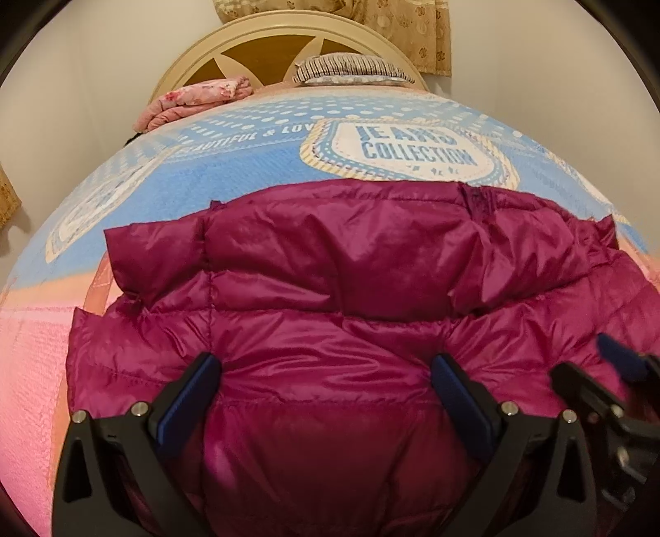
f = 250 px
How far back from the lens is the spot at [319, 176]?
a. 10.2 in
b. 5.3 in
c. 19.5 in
a.
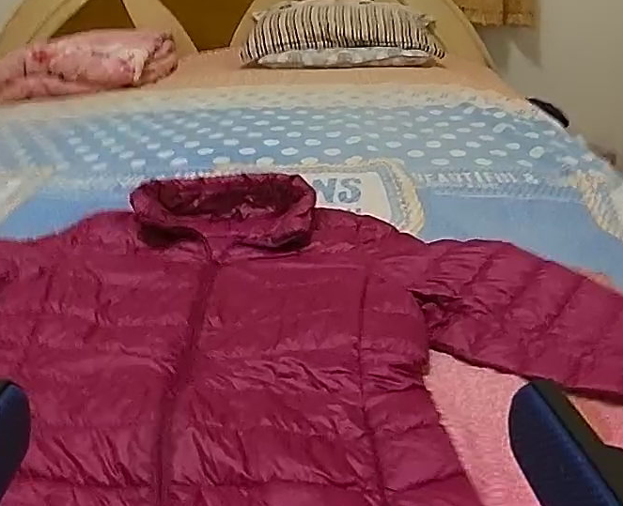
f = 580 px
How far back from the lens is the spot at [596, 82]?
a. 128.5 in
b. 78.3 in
b.
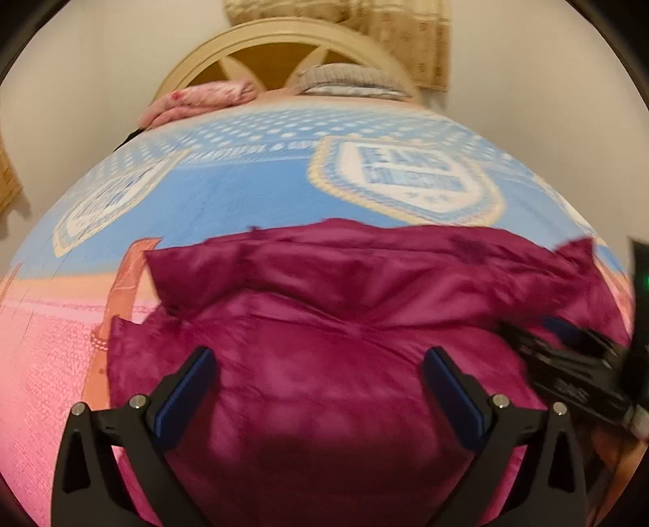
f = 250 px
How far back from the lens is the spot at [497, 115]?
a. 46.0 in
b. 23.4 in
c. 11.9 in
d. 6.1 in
a.
